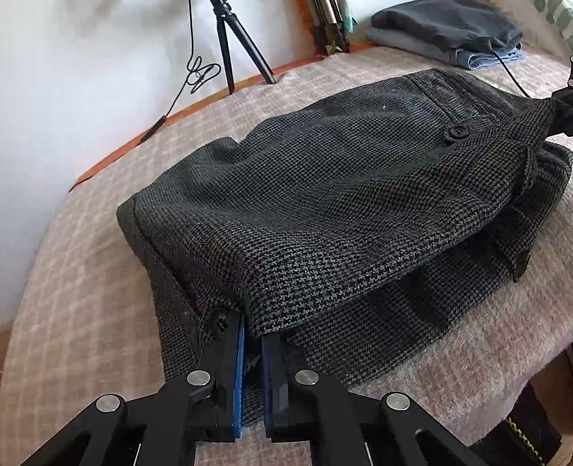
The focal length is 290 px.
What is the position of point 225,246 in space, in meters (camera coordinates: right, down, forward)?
(-0.029, 0.006, 0.136)

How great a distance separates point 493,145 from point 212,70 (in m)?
0.544

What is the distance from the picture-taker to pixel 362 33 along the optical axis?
21.69 inches

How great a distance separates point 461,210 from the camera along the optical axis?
0.122 metres

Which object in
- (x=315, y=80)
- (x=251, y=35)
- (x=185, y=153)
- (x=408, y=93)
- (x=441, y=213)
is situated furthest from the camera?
(x=251, y=35)

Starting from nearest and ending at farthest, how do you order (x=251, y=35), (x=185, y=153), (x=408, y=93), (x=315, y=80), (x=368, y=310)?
(x=368, y=310)
(x=408, y=93)
(x=185, y=153)
(x=315, y=80)
(x=251, y=35)

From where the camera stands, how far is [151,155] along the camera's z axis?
17.35 inches

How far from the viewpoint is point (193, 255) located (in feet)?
0.509

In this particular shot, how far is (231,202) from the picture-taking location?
242 millimetres

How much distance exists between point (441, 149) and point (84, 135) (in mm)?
681

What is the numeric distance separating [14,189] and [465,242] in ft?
2.978

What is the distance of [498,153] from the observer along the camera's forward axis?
5.05 inches

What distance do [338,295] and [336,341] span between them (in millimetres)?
46

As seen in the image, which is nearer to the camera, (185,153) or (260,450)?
(260,450)

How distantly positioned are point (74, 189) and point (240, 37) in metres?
0.464

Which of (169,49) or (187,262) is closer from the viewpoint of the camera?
(187,262)

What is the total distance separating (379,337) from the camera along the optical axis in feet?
0.465

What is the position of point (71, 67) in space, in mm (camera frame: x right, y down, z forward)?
(-433, -356, 421)

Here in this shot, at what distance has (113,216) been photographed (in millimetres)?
348

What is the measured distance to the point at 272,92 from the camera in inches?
17.67

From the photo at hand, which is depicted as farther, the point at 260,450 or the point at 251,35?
the point at 251,35

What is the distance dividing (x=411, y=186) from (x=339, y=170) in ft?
0.264

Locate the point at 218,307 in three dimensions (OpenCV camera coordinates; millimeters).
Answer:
(-31, 34, 131)
